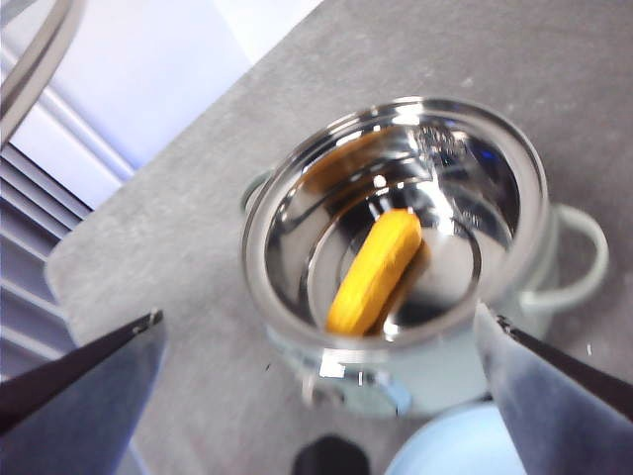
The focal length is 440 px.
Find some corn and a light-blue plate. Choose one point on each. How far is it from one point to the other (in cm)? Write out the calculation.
Corn: at (376, 272), depth ≈ 36.8 cm
Light-blue plate: at (445, 446), depth ≈ 34.1 cm
Gap in the image plane ≈ 13.9 cm
Depth gap = 36.8 - 34.1 = 2.7 cm
Straight-line distance = sqrt(gap in the image plane^2 + depth gap^2) = sqrt(13.9^2 + 2.7^2) = 14.2 cm
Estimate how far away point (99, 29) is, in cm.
124.2
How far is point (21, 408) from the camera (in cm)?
7.6
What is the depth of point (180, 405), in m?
0.474
